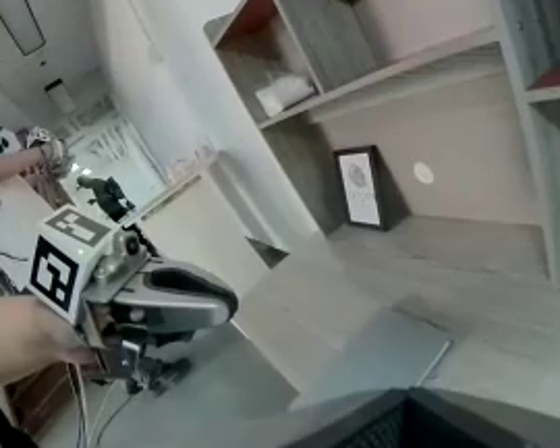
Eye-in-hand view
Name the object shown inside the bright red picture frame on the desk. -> The frame is black, not red; it holds a white sheet with a grey design.
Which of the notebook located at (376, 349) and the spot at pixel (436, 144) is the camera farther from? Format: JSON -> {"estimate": "spot at pixel (436, 144)"}
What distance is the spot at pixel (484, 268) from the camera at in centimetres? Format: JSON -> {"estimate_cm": 42.1}
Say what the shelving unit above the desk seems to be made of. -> Wood or wood-look board.
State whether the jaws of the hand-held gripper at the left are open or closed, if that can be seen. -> Can't tell; its jaws aren't clearly visible.
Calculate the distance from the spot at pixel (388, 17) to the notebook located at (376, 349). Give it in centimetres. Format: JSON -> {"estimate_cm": 52.7}
